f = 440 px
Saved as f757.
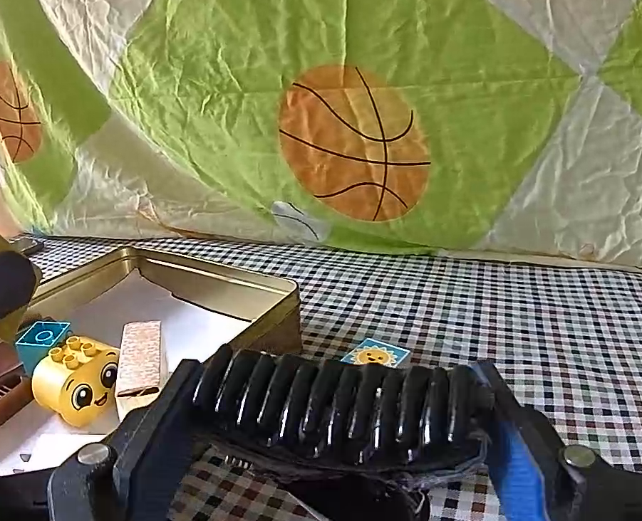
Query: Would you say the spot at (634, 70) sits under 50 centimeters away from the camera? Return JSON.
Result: {"answer": true}
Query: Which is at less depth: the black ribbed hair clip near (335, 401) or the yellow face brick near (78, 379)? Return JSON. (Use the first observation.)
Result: {"answer": "black ribbed hair clip"}
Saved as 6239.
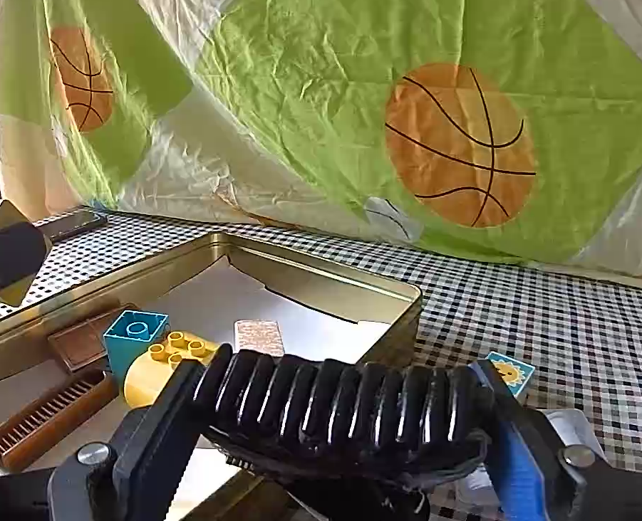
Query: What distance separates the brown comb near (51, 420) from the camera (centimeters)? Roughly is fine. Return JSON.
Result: {"answer_cm": 19}
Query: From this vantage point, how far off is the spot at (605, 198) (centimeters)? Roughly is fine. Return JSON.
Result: {"answer_cm": 36}
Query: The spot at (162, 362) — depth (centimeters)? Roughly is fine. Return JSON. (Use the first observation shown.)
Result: {"answer_cm": 23}
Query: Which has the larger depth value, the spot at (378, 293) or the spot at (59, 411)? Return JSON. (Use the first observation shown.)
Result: {"answer": "spot at (378, 293)"}
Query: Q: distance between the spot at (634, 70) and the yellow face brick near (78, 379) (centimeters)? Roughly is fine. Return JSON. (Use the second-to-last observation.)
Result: {"answer_cm": 53}
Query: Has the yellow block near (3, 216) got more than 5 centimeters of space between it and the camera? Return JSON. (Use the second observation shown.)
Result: {"answer": true}
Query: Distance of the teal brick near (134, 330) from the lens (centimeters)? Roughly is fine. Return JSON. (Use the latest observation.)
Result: {"answer_cm": 25}
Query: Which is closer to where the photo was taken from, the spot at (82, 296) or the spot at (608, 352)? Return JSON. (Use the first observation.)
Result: {"answer": "spot at (608, 352)"}
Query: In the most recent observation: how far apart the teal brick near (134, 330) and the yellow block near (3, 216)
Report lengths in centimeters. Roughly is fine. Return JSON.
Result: {"answer_cm": 14}
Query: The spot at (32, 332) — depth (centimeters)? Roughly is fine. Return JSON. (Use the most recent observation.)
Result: {"answer_cm": 25}
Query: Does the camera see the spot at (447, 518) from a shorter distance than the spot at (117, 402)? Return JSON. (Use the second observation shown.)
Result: {"answer": true}
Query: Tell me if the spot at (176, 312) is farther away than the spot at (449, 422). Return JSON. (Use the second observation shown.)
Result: {"answer": true}
